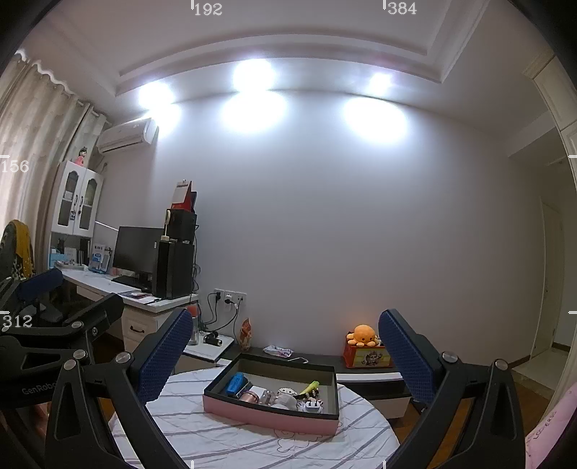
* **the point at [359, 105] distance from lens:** 5.2 ft
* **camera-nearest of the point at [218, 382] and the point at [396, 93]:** the point at [218, 382]
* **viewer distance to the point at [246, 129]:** 5.4 ft
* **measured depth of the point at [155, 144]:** 5.7 ft
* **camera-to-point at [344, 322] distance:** 4.8 ft
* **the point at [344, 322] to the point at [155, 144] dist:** 7.5 ft
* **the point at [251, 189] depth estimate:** 5.2 ft
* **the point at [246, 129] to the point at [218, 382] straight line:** 5.8 ft
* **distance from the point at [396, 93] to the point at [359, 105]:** 1.3 ft
